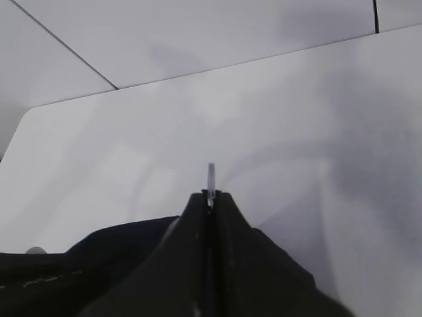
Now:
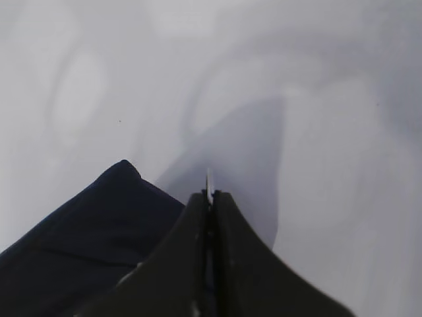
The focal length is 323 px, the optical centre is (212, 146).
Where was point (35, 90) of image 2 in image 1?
[101, 205]
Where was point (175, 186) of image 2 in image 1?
hidden
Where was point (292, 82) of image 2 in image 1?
[319, 181]
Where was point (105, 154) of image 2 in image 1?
hidden
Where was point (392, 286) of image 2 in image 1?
out of view
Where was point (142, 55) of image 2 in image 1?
[191, 169]
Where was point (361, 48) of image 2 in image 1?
[371, 150]
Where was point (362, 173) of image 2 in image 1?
[395, 255]
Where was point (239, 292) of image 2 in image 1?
on the gripper
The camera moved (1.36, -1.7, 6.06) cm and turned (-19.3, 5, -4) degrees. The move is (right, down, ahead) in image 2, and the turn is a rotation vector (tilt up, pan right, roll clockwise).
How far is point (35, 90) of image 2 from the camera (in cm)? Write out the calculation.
In image 1: (101, 205)
Lens distortion: small
With the camera's turn undone = (101, 205) rotated by (19.3, -5, 4) degrees = (68, 86)
Disparity in x = 68 - 35 = 33 px
Pixels from centre = 68 - 212 = -144 px
Depth = (focal length × move right - pixels from centre × move ahead) / disparity = (323 × 1.36 - (-144) × 6.06) / 33 = (439.28 - (-872.64)) / 33 = 1311.92 / 33 = 39.8 cm
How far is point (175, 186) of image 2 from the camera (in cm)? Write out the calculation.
In image 1: hidden, so can't triangulate
Estimated depth ≈ 29.7 cm
